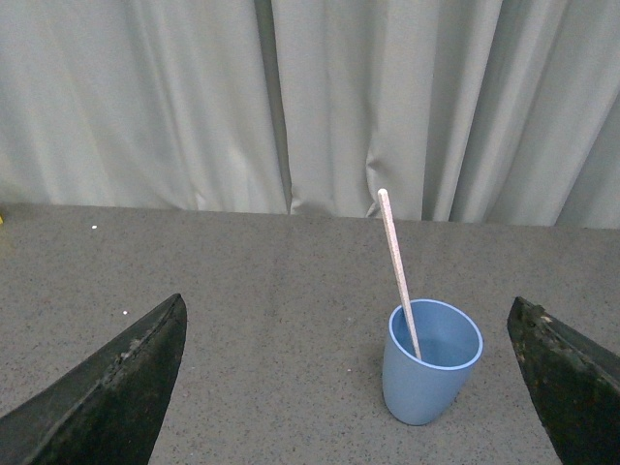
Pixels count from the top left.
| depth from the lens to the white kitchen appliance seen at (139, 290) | White kitchen appliance not visible |
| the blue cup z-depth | 31.9 cm |
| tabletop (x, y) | (241, 271) |
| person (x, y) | Person not found |
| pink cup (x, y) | Not in frame |
